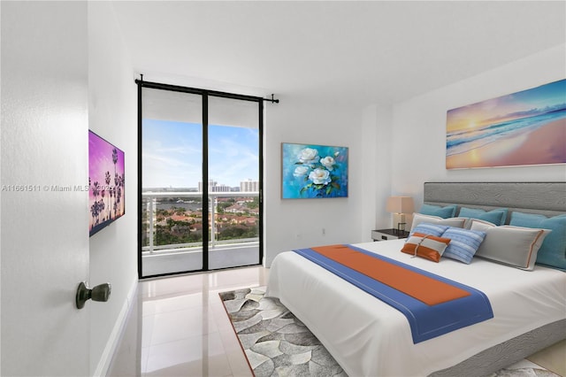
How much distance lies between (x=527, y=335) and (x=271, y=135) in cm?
356

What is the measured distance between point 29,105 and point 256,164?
3859mm

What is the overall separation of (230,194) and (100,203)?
8.29 ft

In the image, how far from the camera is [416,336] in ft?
5.12

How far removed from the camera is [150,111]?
3754 millimetres

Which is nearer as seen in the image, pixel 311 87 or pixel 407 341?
pixel 407 341

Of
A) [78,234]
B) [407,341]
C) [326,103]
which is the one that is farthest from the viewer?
[326,103]

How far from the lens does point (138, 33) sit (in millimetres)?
2543

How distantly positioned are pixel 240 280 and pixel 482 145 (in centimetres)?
346

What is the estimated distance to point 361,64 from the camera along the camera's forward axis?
318 cm

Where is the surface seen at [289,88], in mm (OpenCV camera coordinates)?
(96, -1447, 3969)

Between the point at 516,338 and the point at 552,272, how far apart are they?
815mm

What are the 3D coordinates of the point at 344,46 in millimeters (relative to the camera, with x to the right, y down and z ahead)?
(627, -1447, 2783)

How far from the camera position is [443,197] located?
3.62 meters

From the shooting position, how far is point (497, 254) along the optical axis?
2.52 m

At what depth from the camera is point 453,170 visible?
11.9 feet

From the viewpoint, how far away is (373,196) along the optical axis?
4.68 metres

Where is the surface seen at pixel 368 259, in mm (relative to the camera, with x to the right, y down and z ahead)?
(819, 684, 2621)

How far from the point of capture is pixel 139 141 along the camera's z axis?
3.70m

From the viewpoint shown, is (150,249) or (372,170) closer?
(150,249)

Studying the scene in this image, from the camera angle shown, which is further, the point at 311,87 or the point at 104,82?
the point at 311,87

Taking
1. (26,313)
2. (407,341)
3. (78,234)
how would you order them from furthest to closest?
1. (407,341)
2. (78,234)
3. (26,313)

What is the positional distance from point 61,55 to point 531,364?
308cm
